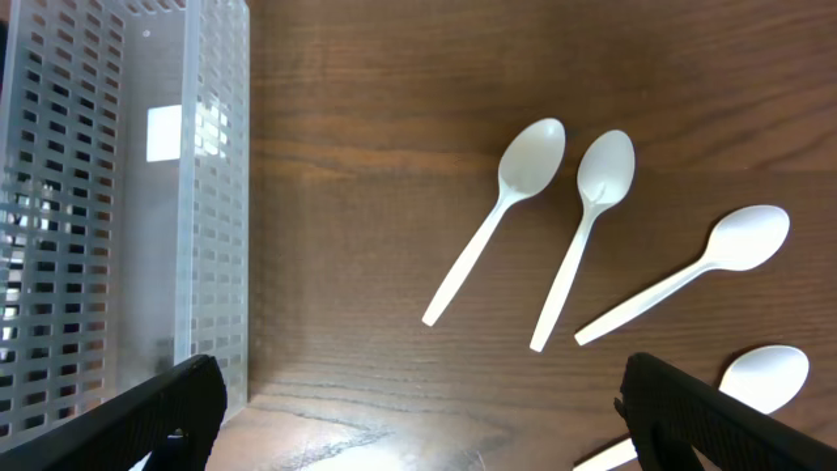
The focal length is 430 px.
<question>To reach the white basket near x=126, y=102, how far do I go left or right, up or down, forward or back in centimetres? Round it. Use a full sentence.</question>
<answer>Using the gripper's own axes, the move from the fingertips to the white basket near x=126, y=102 is 23 cm to the left, 3 cm up and 28 cm forward.</answer>
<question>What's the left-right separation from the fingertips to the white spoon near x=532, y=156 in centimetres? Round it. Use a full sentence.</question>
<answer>To line the gripper up with the white spoon near x=532, y=156, it needs to move 8 cm to the right.</answer>
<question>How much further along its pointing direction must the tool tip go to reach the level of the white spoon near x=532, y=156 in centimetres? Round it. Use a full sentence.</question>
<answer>The axial distance from the jaws to the white spoon near x=532, y=156 is 22 cm.</answer>
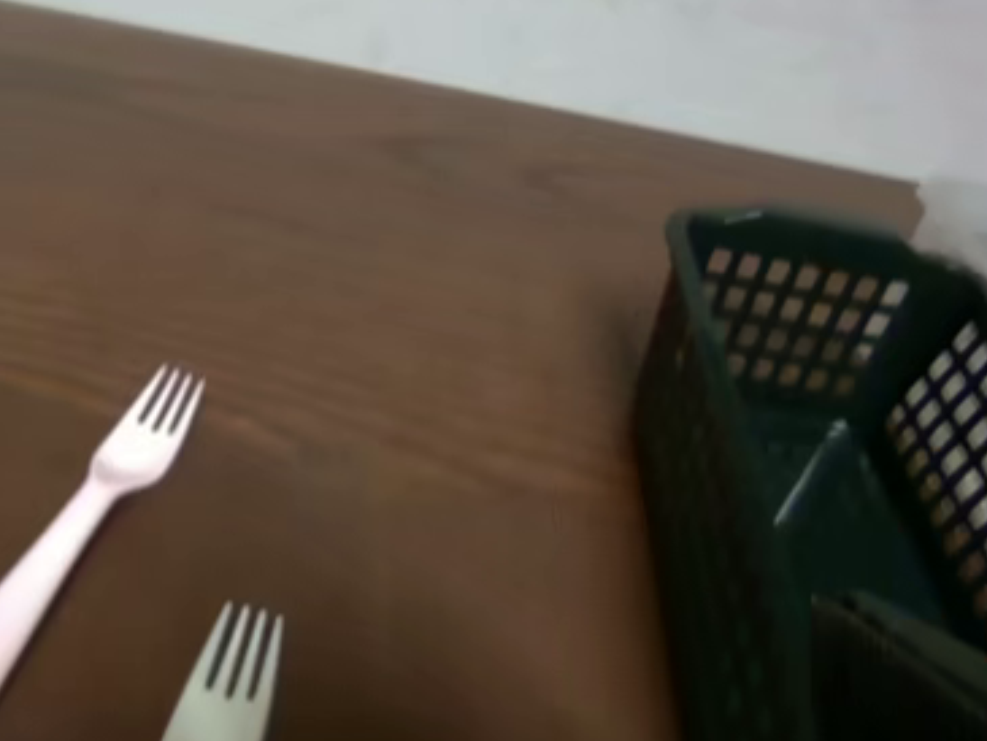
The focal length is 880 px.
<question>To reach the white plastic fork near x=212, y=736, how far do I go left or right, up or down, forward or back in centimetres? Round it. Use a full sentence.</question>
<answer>Using the gripper's own axes, the move from the fingertips to the white plastic fork near x=212, y=736 is 5 cm to the left, 13 cm down and 10 cm forward.</answer>
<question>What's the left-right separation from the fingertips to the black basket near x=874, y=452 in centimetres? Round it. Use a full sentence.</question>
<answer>To line the gripper up with the black basket near x=874, y=452, it needs to move 20 cm to the right.</answer>
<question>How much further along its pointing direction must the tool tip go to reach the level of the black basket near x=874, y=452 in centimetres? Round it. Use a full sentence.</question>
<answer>The axial distance from the jaws to the black basket near x=874, y=452 is 23 cm.</answer>
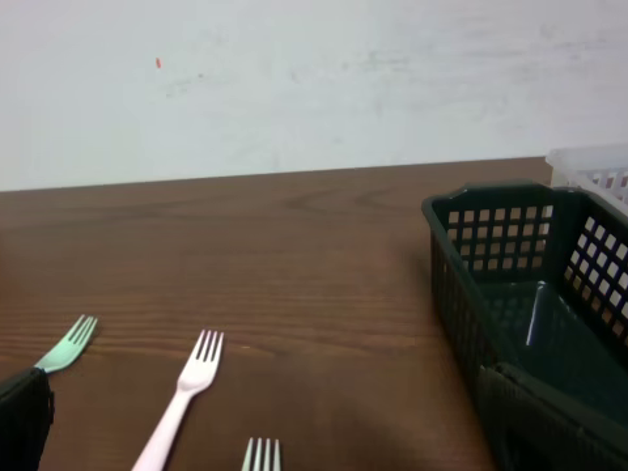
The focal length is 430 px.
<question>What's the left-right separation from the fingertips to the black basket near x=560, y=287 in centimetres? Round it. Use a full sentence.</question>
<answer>To line the gripper up with the black basket near x=560, y=287, it needs to move 23 cm to the right.</answer>
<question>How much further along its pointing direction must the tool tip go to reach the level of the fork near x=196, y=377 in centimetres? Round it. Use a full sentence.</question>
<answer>The axial distance from the jaws to the fork near x=196, y=377 is 16 cm.</answer>
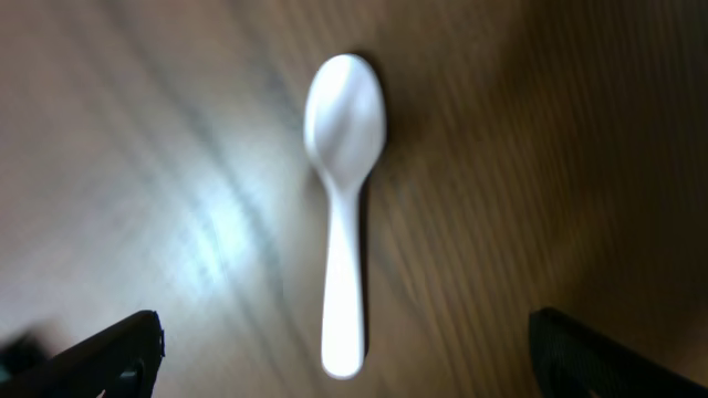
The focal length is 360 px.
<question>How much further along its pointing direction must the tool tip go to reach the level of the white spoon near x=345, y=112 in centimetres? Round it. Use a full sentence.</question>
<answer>The axial distance from the jaws to the white spoon near x=345, y=112 is 8 cm.</answer>
